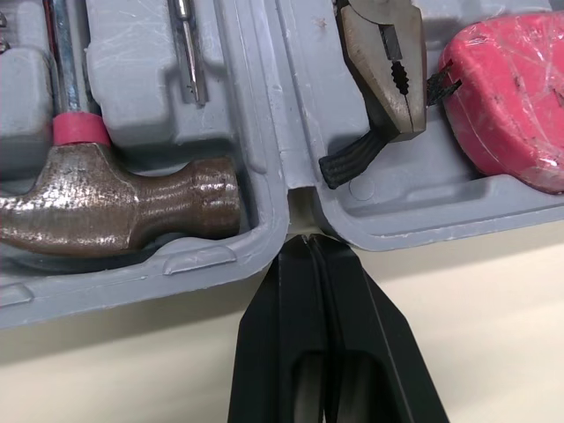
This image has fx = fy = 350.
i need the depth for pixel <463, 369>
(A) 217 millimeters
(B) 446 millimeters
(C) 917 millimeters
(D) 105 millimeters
(D)
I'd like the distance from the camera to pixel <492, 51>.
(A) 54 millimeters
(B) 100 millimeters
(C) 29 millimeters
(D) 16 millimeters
(B)
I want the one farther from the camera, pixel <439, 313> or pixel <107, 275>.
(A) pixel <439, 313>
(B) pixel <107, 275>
(A)
